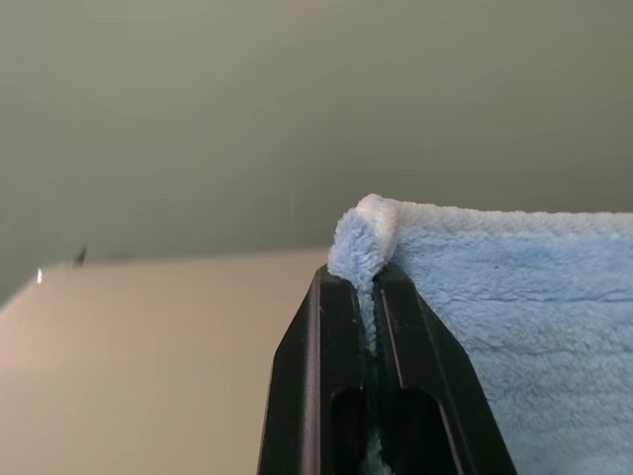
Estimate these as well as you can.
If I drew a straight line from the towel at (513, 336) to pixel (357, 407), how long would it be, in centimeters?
5.3 centimeters.

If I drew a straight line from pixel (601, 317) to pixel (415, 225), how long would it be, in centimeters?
5.4 centimeters.

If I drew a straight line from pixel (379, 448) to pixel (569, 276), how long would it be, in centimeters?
6.6 centimeters.

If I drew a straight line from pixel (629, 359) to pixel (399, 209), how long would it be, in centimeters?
6.8 centimeters.

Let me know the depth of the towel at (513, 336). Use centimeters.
9.4 centimeters.

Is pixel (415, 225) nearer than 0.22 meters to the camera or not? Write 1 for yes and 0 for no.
1

